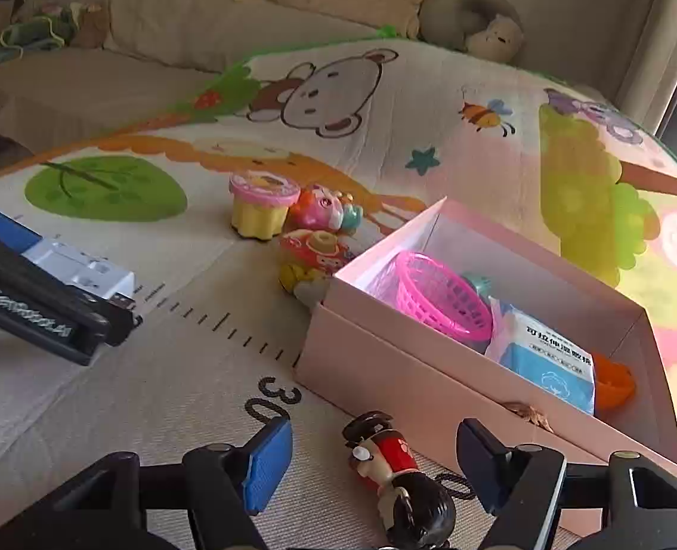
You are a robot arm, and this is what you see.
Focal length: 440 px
**Which one is closer to the lens, the pink box @ column 426, row 388 or the blue wipes pack @ column 546, row 359, in this image?**
pink box

**I'd like the distance from the camera to the spot at pixel column 414, row 308. (Unit: m) Digits only.**
0.278

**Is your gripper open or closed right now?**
It is open.

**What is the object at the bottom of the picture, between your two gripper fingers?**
It is a small toy figure in red, black and white.

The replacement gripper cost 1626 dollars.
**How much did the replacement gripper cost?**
The replacement gripper cost 1626 dollars.

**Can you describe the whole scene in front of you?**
You are looking at a colourful play mat printed with cartoon animals and trees, with a sofa behind it. An open box holding several items sits on the right, and a few small toys lie on the mat around it. Part of another robotic device reaches in from the left.

